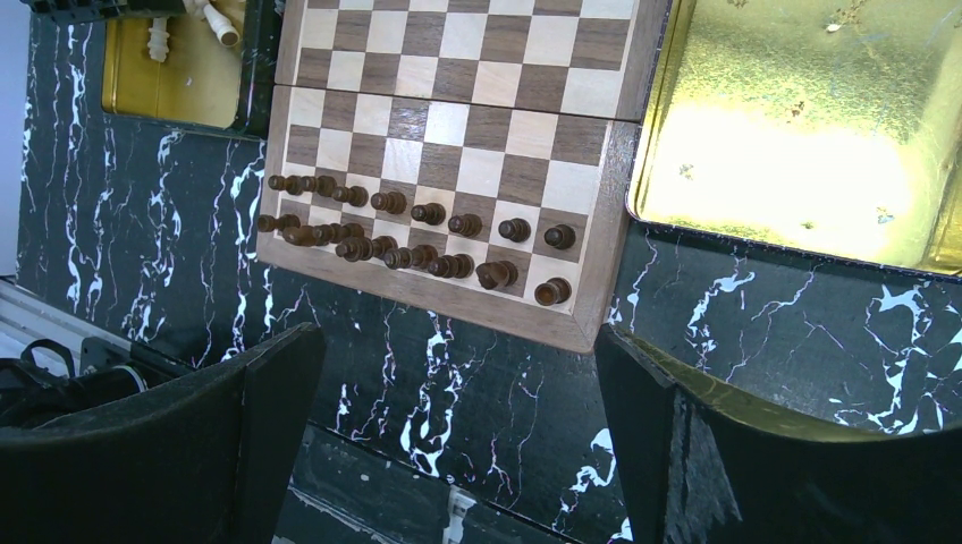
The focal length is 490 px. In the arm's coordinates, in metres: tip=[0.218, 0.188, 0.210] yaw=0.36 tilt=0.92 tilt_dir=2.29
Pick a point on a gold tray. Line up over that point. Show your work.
Gold tray: pixel (803, 129)
Going straight down, the gripper lands at: (582, 297)
Error right in the image ≈ 0.120 m
Error up in the image ≈ 0.096 m
Image right, in the arm's axes = (cos(yaw), sin(yaw)) = (cos(0.36), sin(0.36)) = (0.936, 0.352)
Image up, in the arm's axes = (-sin(yaw), cos(yaw)) = (-0.352, 0.936)
Move = error right × image right + error up × image up = 0.120 × (0.936, 0.352) + 0.096 × (-0.352, 0.936) = (0.079, 0.132) m
Target = tip + move = (0.218, 0.188) + (0.079, 0.132) = (0.297, 0.320) m
Length of the move = √(0.079² + 0.132²) = 0.154 m
Lined up already (within 0.02 m)? 0.154 ≥ 0.02, so no
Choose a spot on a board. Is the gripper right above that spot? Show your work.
Board: pixel (503, 163)
Going straight down, the gripper lands at: (582, 297)
Error right in the image ≈ -0.051 m
Error up in the image ≈ 0.086 m
Image right, in the arm's axes = (cos(yaw), sin(yaw)) = (cos(0.36), sin(0.36)) = (0.936, 0.352)
Image up, in the arm's axes = (-sin(yaw), cos(yaw)) = (-0.352, 0.936)
Move = error right × image right + error up × image up = -0.051 × (0.936, 0.352) + 0.086 × (-0.352, 0.936) = (-0.078, 0.063) m
Target = tip + move = (0.218, 0.188) + (-0.078, 0.063) = (0.140, 0.251) m
Length of the move = √((-0.078)² + 0.063²) = 0.100 m
Lined up (within 0.02 m)? 0.100 ≥ 0.02, so no
